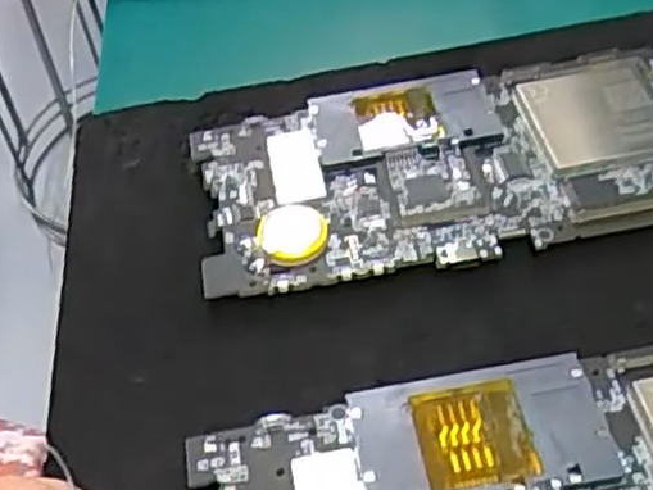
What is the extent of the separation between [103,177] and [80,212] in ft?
0.049

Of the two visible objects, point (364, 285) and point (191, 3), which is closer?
point (364, 285)

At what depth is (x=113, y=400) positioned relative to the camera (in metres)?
0.243

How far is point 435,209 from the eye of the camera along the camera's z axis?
256 mm

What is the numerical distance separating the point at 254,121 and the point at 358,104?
3.4 centimetres

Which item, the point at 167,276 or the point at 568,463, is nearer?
the point at 568,463

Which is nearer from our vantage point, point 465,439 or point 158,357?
point 465,439

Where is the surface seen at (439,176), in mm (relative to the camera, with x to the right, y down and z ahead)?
(33, -20, 266)

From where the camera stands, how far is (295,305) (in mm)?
247

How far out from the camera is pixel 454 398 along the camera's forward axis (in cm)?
21.8

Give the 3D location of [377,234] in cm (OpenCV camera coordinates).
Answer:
(1.4, -0.3, 25.4)

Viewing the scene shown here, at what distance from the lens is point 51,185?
4.399 ft

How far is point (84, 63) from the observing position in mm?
1102

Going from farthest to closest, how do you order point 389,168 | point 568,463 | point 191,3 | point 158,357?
point 191,3 > point 389,168 > point 158,357 > point 568,463

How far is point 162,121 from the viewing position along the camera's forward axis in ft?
1.010

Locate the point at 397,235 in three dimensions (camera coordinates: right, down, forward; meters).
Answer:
(0.020, -0.003, 0.252)

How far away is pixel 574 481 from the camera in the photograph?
20.3 centimetres

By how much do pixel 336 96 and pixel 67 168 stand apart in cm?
109.3

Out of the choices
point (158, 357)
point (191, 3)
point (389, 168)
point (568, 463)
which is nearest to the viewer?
point (568, 463)

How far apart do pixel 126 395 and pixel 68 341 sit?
24 mm

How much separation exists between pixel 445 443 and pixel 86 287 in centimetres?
11.6

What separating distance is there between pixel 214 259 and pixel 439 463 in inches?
3.40

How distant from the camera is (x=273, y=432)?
218mm
